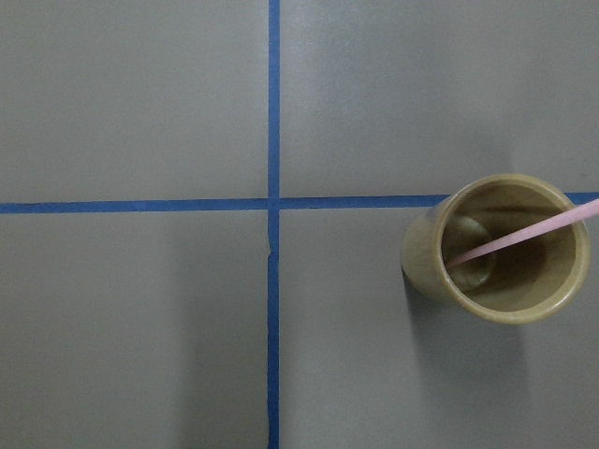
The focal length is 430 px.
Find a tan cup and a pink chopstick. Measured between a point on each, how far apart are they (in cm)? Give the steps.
Tan cup: pixel (421, 256), depth ≈ 27.1 cm
Pink chopstick: pixel (552, 224), depth ≈ 24.1 cm
Offset across the image ≈ 6.8 cm
Depth offset = 27.1 - 24.1 = 3.0 cm
Distance = √(offset across the image² + depth offset²) = √(6.8² + 3.0²) = 7.4 cm
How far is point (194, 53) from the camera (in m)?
0.401
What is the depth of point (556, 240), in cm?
25.7
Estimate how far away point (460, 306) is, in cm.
24.1
